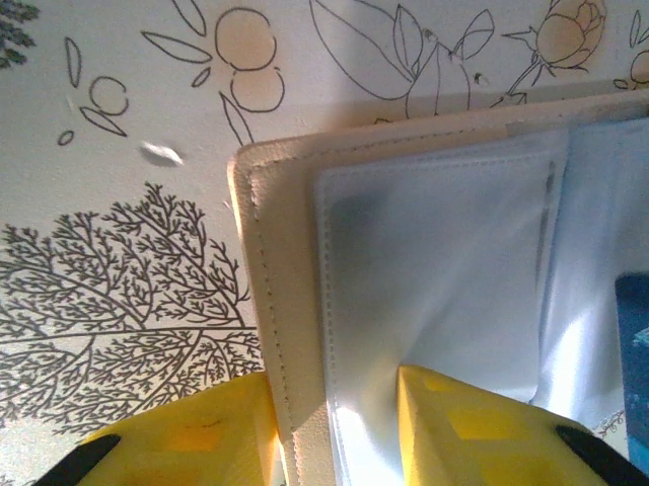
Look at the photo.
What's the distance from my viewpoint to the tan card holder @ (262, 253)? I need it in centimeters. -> 7.4 cm
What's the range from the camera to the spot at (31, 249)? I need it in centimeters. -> 6.8 cm
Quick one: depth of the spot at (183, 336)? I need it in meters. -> 0.082 m
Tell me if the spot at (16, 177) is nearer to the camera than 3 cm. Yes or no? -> no
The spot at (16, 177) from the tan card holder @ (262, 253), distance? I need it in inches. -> 1.6 in
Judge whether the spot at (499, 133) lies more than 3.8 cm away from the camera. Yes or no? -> yes
